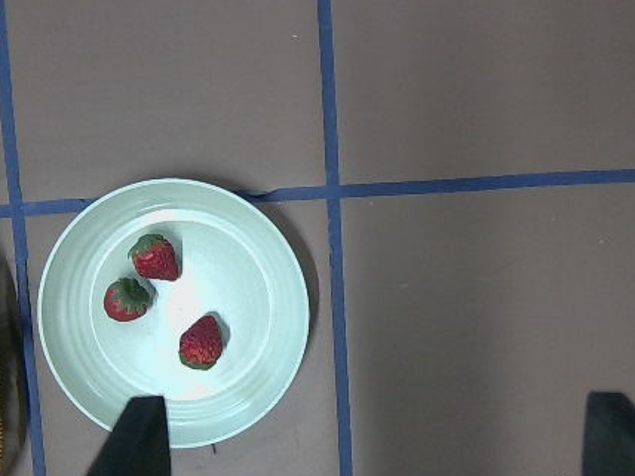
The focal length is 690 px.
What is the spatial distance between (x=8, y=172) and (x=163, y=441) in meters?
0.442

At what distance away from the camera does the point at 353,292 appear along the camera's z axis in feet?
1.713

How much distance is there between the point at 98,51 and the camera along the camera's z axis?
20.06 inches

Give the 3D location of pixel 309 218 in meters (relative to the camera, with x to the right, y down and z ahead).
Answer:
(-0.006, -0.014, 0.517)

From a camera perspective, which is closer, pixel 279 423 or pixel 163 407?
pixel 163 407

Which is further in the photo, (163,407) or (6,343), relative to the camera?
(6,343)

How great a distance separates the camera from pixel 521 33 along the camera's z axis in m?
0.501

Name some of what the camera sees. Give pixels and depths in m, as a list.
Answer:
- plate (77, 334): 0.516 m

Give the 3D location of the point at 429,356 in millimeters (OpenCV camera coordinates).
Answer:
(85, 90, 525)

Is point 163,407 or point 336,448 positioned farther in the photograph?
point 336,448

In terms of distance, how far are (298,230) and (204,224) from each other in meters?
0.070

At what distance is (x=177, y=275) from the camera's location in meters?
0.511

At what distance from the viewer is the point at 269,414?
53.3 centimetres

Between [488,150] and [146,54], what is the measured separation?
261 mm

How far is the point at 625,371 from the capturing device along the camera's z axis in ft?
1.718

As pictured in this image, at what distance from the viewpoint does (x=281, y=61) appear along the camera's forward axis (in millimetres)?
507

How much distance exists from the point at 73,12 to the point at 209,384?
0.291 metres

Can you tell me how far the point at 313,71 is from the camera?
0.507 m
